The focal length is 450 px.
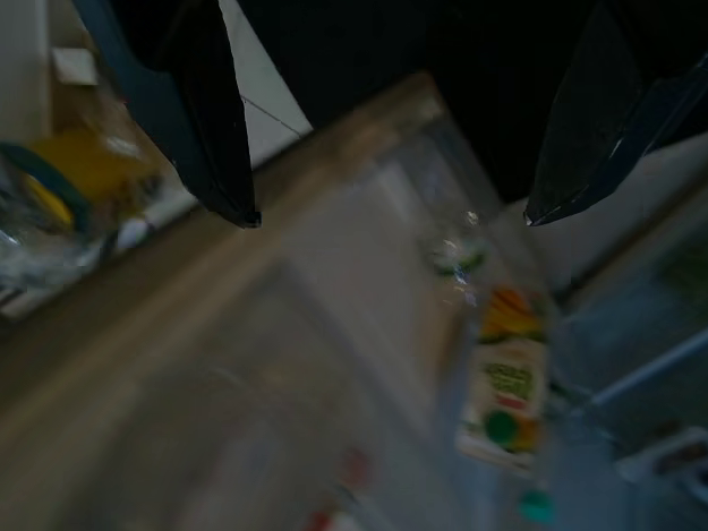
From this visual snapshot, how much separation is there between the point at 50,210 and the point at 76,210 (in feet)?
0.14

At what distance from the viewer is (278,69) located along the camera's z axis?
78.9 centimetres

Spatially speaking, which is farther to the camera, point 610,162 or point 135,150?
point 135,150

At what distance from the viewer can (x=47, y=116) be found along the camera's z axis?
0.91 meters

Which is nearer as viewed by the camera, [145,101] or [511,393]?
[145,101]

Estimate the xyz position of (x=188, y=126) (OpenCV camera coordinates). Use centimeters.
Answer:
(-2.7, -2.3, 7.3)

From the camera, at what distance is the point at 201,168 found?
3.20 inches

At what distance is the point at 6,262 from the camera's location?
789 mm

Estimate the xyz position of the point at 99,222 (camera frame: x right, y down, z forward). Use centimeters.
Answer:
(-51.4, -8.7, 89.7)

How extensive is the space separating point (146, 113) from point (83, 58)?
973mm

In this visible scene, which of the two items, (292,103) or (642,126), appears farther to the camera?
(292,103)

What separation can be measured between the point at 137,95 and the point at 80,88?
97.6cm

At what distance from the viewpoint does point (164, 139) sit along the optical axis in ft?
0.25

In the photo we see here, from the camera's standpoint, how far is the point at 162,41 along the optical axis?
6.5cm

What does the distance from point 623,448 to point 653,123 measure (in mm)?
647

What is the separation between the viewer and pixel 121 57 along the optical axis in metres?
0.06

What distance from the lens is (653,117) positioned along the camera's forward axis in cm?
7.0
